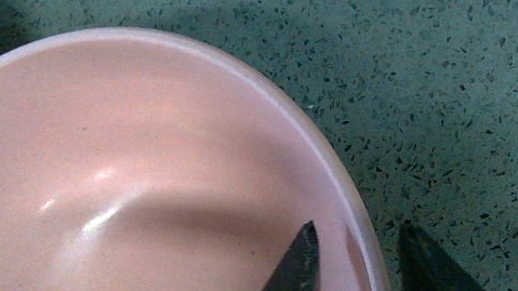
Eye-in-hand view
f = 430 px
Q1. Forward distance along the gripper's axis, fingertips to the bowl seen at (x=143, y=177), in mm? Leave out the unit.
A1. 39

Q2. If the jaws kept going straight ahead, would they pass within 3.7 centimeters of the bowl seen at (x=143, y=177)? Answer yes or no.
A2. no

